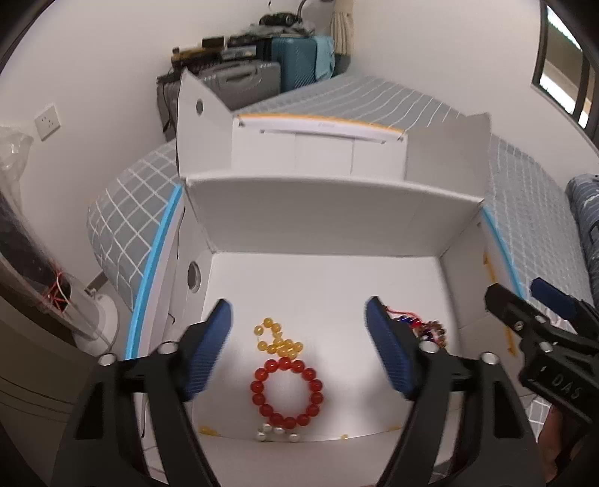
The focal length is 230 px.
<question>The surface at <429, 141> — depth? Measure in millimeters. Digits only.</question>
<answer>322</answer>
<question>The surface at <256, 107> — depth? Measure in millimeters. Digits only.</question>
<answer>615</answer>
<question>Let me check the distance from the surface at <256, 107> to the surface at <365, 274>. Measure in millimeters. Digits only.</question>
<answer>611</answer>
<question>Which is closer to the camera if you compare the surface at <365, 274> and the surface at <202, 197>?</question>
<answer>surface at <202, 197></answer>
